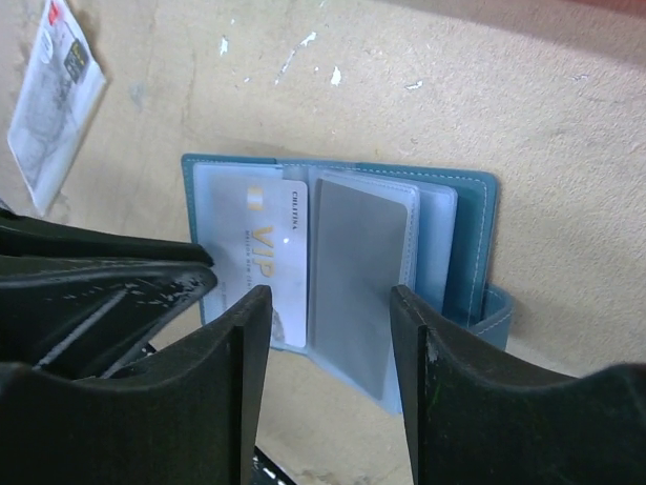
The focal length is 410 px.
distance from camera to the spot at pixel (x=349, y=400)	21 cm
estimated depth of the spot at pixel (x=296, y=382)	23 cm
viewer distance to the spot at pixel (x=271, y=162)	20 cm
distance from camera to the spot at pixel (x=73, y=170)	34 cm
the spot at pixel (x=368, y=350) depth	17 cm
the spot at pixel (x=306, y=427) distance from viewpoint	24 cm
